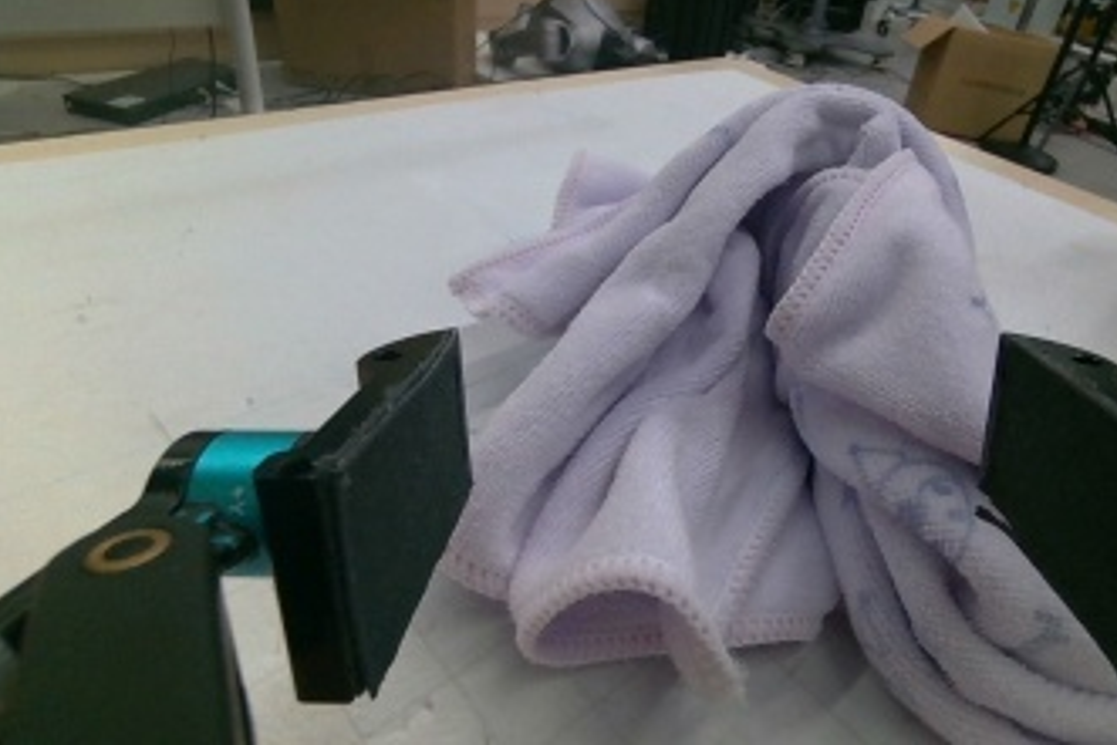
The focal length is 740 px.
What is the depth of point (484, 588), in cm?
15.2
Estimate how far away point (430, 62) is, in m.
2.162
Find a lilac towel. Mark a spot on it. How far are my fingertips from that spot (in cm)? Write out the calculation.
Where the fingertips would meet: at (717, 388), depth ≈ 11.4 cm
Lilac towel: at (750, 426), depth ≈ 18.6 cm
Ahead = object depth - fingertip depth = 18.6 - 11.4 = 7.2 cm
Right of the fingertips ≈ 1.5 cm
Down from the fingertips ≈ 1.4 cm
Total distance = √(ahead² + right² + down²) = √(7.2² + 1.5² + 1.4²) = 7.5 cm
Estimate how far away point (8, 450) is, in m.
0.187
